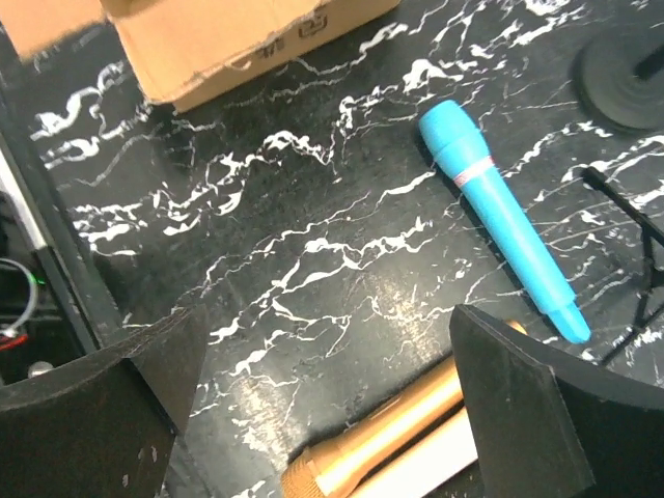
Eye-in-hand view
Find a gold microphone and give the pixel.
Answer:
(382, 441)
